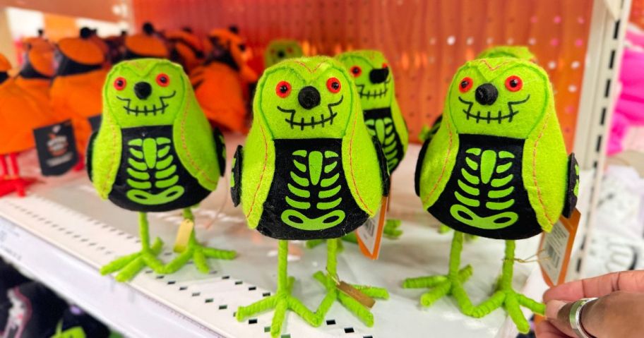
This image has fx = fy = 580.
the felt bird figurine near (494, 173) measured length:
6 in
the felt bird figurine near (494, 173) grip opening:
4 in
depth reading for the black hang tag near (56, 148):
23 in
